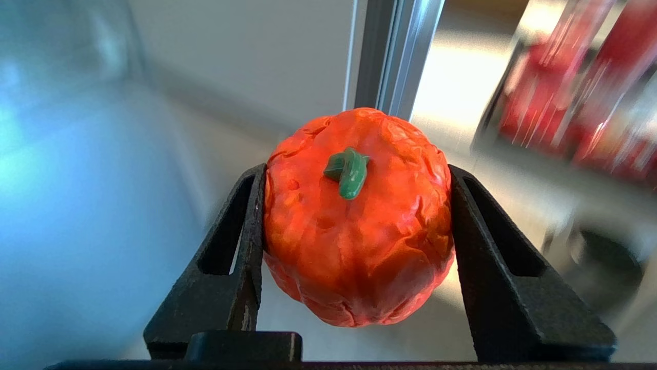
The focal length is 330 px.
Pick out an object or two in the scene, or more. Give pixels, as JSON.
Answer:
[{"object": "tomato", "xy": [356, 216]}]

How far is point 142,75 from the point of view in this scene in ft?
1.625

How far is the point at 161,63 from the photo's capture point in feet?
1.492
